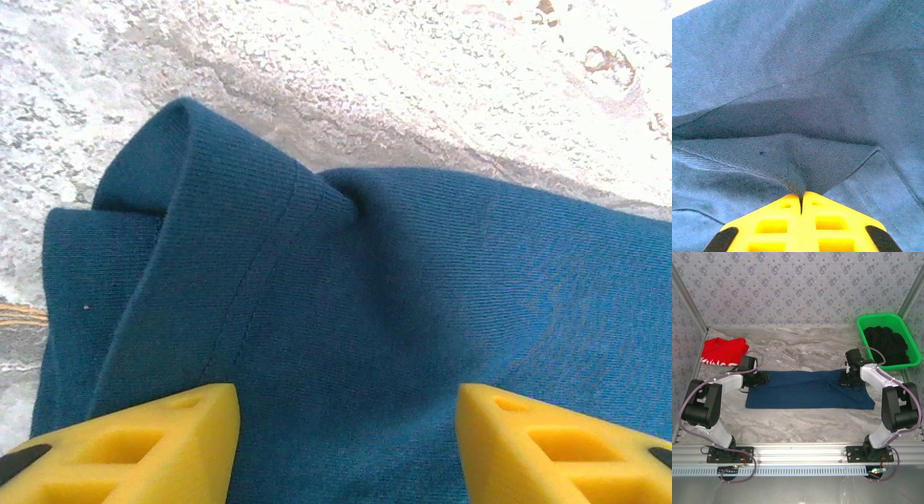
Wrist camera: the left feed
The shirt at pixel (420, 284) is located 3 centimeters from the end effector's fingertips.
